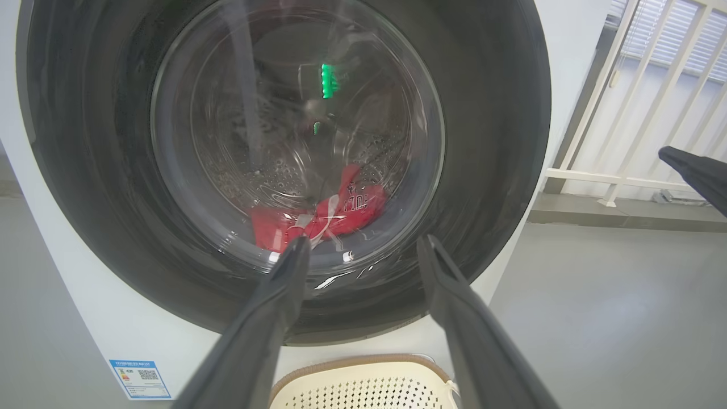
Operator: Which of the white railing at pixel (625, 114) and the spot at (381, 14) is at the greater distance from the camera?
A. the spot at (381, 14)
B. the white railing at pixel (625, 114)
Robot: B
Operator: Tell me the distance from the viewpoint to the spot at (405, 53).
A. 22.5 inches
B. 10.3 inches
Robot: B
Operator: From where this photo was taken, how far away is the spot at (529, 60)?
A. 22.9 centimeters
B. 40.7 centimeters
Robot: A
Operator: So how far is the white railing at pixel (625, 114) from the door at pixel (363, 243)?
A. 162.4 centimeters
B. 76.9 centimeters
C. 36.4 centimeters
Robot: A
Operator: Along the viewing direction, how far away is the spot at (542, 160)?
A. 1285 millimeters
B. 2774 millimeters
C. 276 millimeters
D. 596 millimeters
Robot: C
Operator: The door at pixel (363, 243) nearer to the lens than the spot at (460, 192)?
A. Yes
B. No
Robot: B
